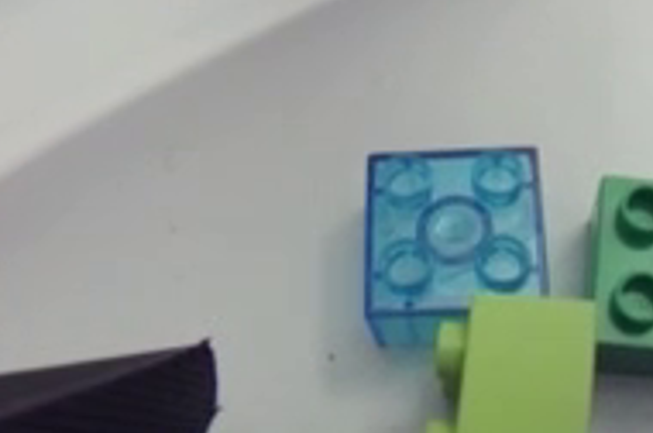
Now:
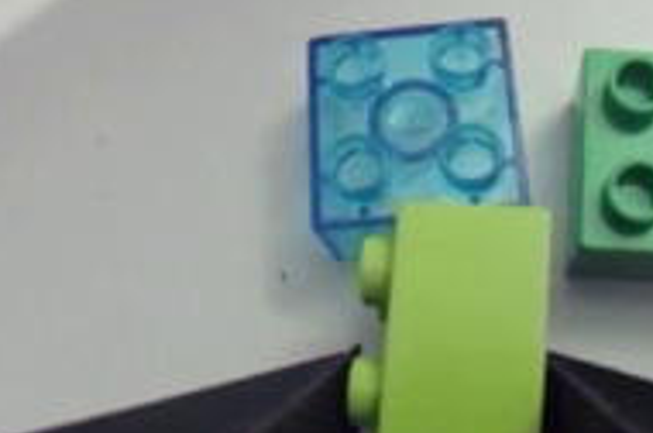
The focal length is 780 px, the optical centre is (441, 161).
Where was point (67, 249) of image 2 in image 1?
[136, 319]
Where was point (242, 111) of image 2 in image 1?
[302, 212]
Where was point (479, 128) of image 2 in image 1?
[510, 239]
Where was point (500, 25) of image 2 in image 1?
[532, 153]
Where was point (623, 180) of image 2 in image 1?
[629, 287]
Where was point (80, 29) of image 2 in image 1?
[158, 126]
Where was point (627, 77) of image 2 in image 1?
[636, 201]
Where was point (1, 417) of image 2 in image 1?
out of view
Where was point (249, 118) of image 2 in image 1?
[308, 218]
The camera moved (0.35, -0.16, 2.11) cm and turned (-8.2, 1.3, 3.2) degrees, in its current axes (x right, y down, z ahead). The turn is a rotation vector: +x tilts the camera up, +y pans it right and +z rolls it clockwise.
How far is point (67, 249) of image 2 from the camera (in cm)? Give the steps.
Match in image 1: (136, 319)
Lens distortion: too large to triangulate
Estimated depth ~ 13.0 cm
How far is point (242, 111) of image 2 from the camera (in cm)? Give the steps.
Match in image 1: (302, 212)
Lens distortion: small
With the camera's turn undone = (302, 212) rotated by (8.2, -1.3, -3.2) degrees = (284, 108)
Disparity in x = 284 - 242 = 42 px
Pixels from centre = 284 - 441 = -157 px
Depth = (focal length * move right - pixels from centre * move ahead) / disparity = (780 * 0.35 - (-157) * 2.11) / 42 = (273 - (-331.27)) / 42 = 604.27 / 42 = 14.4 cm
